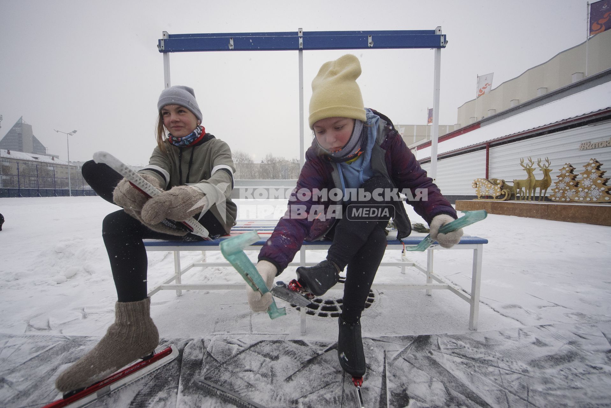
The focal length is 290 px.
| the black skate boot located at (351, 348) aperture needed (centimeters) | 9 |
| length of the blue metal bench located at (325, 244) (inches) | 57 |
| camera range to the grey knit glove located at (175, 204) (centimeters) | 90 |
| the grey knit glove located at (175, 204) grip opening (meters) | 0.10 |
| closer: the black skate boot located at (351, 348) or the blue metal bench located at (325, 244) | black skate boot |
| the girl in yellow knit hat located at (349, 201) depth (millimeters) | 1095 |
